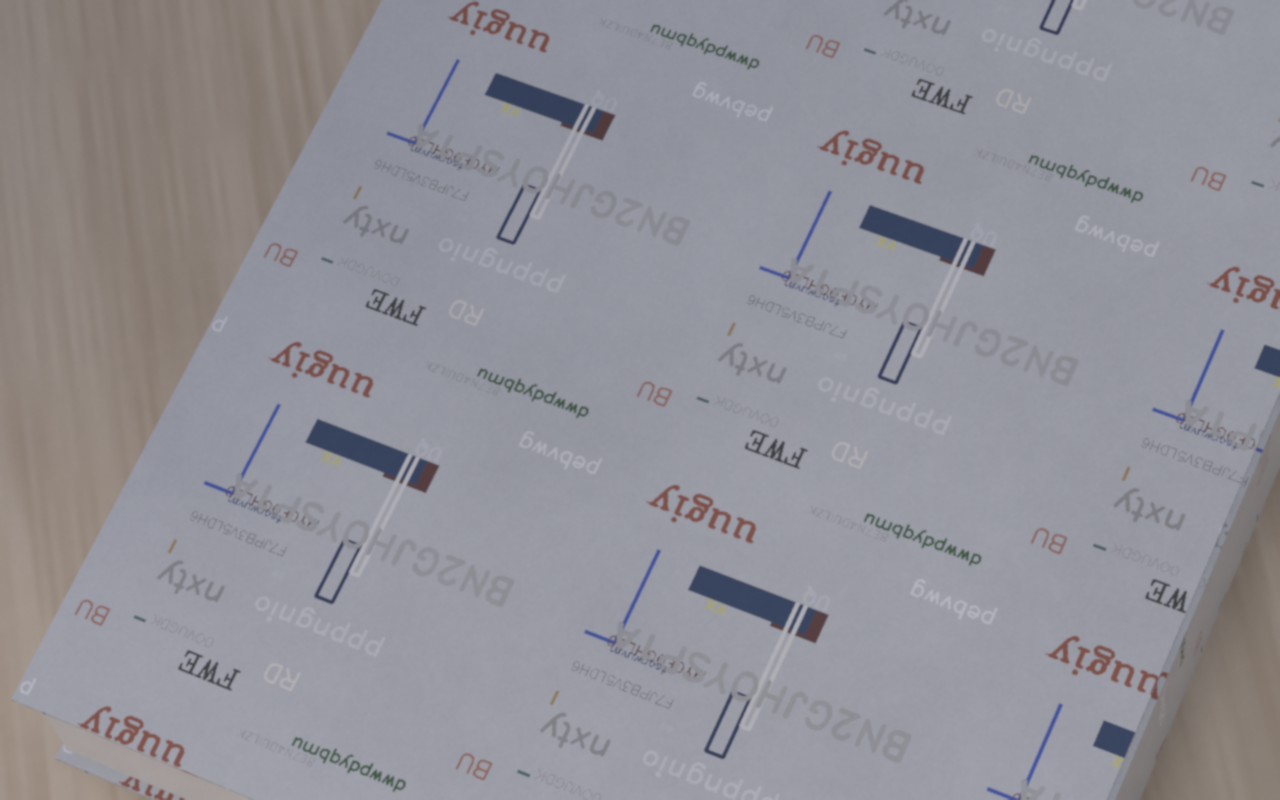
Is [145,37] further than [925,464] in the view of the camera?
Yes

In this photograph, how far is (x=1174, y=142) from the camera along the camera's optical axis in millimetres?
651

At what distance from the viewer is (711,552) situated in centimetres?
63.0

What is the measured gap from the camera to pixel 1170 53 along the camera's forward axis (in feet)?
2.156

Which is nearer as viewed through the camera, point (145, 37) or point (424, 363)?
point (424, 363)

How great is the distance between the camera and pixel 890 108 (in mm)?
659

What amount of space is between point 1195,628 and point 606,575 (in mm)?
92

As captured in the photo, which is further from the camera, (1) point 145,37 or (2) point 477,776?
(1) point 145,37

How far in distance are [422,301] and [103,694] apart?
0.082 metres

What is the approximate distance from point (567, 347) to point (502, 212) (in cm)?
2.7

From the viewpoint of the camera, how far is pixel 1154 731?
0.624 m

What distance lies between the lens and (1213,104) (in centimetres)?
65.3

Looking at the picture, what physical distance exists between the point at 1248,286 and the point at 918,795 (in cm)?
9.9

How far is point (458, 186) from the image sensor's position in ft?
2.171

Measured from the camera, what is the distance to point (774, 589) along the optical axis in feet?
2.056

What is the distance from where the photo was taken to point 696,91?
664 mm

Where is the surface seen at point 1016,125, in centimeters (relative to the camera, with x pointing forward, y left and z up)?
(65.5, -6.1, 4.4)

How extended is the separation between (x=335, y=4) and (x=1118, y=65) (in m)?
0.143

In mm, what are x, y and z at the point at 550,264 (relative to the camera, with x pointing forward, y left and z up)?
(654, 14, 22)

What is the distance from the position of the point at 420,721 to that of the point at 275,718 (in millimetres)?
23

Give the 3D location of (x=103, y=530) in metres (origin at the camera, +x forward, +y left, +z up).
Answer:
(0.643, 0.085, -0.021)
